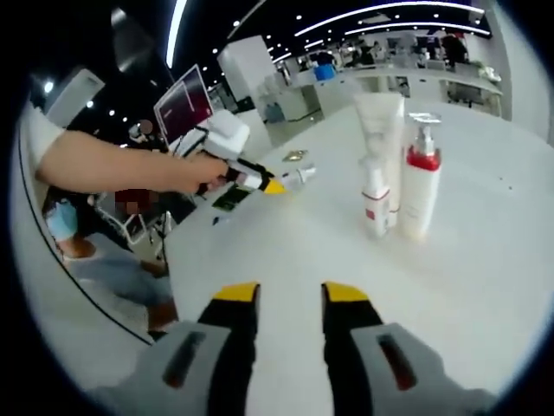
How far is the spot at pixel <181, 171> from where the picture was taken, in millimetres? approximately 235 mm
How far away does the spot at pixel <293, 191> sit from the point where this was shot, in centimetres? approximately 40.1 cm
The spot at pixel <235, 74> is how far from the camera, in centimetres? approximately 368.3 cm
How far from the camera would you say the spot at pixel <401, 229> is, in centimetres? approximately 22.5 cm
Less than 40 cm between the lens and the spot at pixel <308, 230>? yes
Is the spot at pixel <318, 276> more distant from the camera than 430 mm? no
